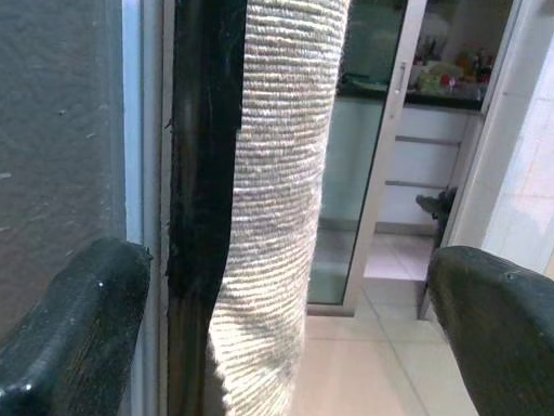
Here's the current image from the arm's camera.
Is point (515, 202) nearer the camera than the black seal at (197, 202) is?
No
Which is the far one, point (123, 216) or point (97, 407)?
point (123, 216)
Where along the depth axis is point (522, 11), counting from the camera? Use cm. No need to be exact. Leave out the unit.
123
